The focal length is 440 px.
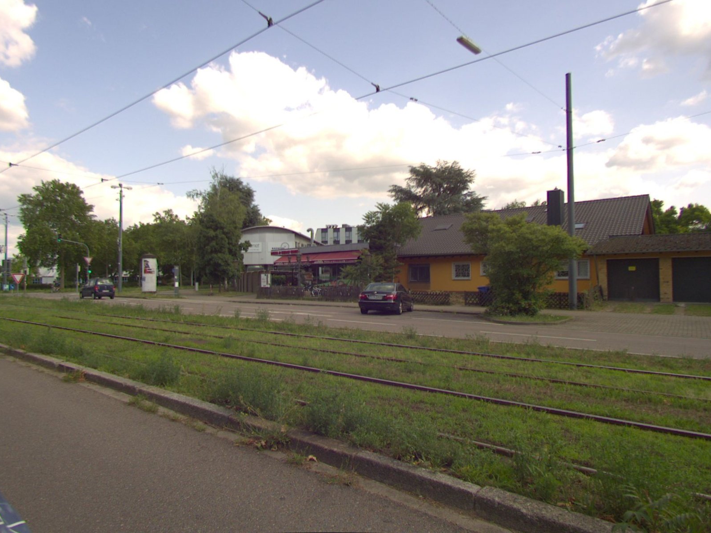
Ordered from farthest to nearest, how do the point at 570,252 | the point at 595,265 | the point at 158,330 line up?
the point at 595,265 > the point at 570,252 > the point at 158,330

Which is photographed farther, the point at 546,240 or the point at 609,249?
the point at 609,249

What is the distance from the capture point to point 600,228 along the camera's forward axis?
98.9ft

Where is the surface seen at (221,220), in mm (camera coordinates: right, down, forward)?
(-13561, -4465, 43872)

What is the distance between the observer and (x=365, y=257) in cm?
3069

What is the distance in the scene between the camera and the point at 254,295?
41858 millimetres

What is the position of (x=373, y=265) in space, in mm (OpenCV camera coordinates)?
(1219, -51, 30272)

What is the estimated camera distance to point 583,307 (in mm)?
21517

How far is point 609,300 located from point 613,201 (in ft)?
42.0

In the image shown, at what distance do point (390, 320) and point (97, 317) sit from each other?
12.1 meters

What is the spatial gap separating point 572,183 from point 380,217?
15.4m

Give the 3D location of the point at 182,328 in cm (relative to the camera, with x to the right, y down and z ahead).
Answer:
(-543, 187, 1364)

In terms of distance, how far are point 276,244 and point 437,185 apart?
84.6 feet

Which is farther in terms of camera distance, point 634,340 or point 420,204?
point 420,204

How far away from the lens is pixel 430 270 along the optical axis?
3497 centimetres

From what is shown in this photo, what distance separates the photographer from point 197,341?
10.4 meters

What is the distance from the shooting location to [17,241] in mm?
65588

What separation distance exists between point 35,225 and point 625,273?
264ft

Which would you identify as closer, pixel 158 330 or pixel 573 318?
pixel 158 330

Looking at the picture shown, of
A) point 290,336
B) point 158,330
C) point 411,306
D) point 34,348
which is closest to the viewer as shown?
point 34,348

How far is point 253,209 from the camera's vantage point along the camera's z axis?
7393 cm

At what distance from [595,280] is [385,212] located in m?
14.7

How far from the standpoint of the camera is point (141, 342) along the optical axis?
991 cm
